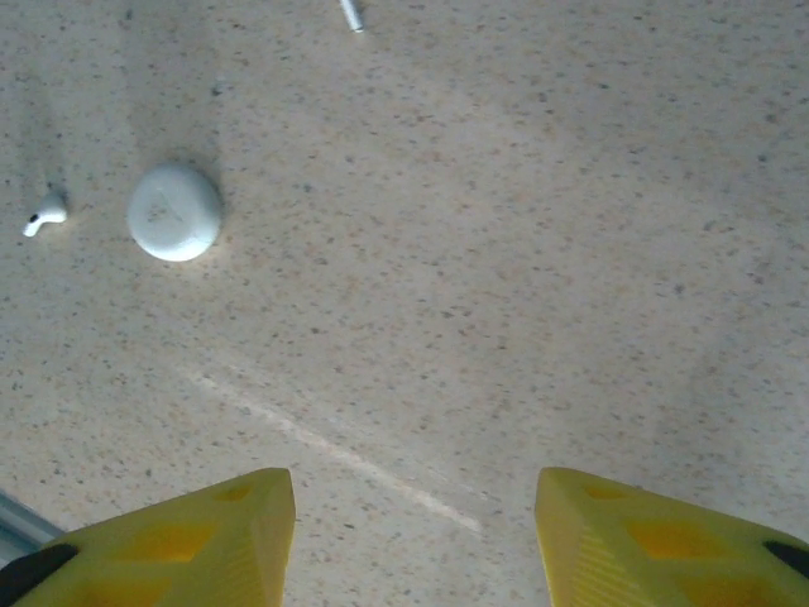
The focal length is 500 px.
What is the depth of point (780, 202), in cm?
22.2
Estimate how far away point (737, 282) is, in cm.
22.9
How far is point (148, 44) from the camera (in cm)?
26.3
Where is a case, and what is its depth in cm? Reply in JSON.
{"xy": [175, 210], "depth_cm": 24.8}
